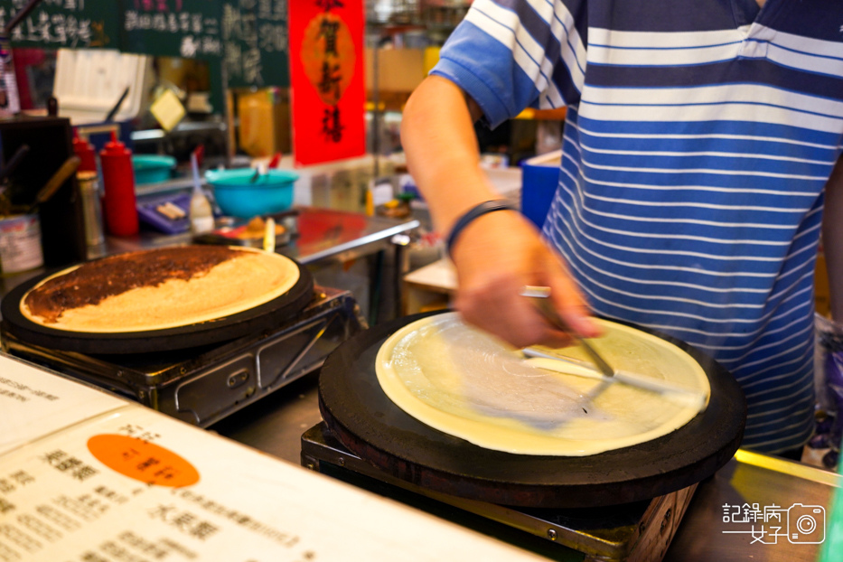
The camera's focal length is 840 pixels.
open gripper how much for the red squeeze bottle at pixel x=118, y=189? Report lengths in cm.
6.6 centimetres.

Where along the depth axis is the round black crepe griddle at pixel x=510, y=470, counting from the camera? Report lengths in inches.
27.4 inches.

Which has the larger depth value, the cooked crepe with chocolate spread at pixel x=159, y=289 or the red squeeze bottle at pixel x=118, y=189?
The red squeeze bottle.

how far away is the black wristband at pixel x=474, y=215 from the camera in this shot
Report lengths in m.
0.784 metres.

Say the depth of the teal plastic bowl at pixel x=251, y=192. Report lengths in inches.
77.3 inches.

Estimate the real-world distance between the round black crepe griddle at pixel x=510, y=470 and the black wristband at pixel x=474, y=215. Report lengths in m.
0.236 metres.

